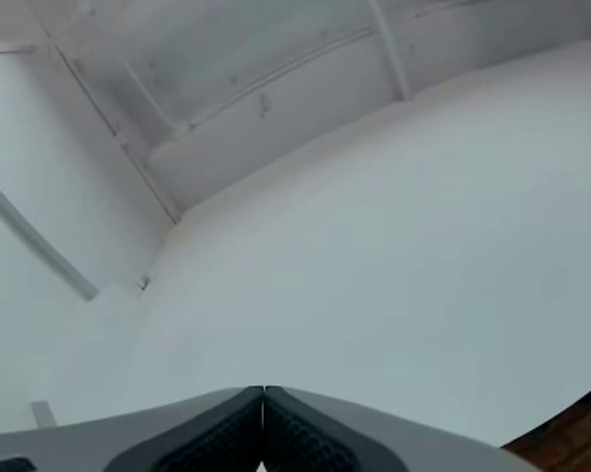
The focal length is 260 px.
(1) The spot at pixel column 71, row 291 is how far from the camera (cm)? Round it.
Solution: It's about 81 cm away.
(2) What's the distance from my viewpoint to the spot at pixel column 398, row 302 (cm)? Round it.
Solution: 54 cm, roughly.
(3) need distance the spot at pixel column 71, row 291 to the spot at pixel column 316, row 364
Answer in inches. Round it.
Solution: About 39 in, straight-line.
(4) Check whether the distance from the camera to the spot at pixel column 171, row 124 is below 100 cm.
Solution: no
